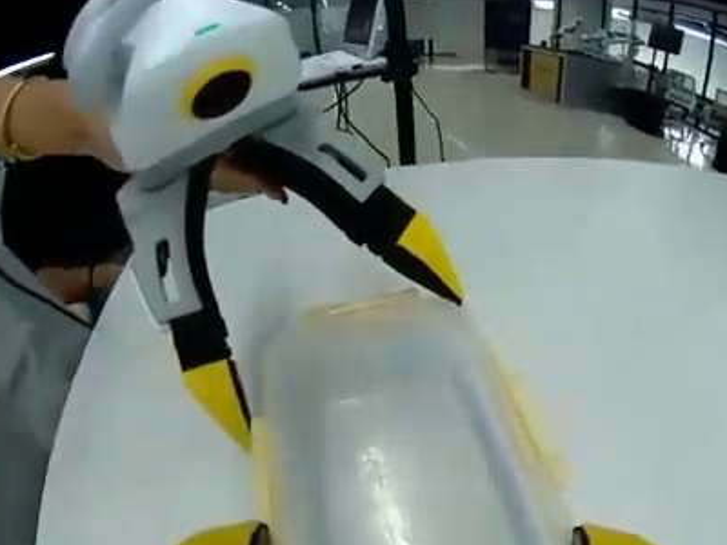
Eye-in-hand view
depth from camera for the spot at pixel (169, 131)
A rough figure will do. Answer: I'd estimate 5 inches.
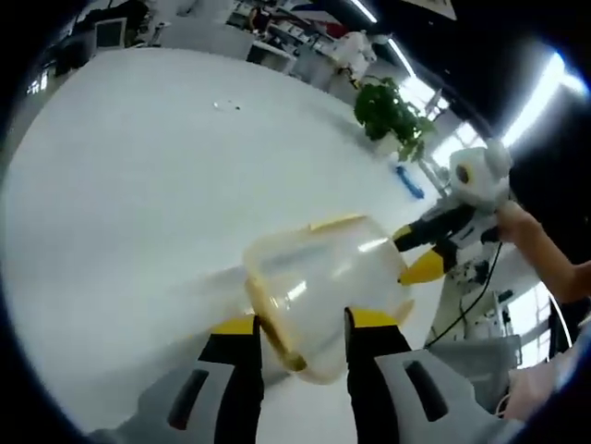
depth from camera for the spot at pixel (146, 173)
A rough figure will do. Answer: I'd estimate 7 inches.
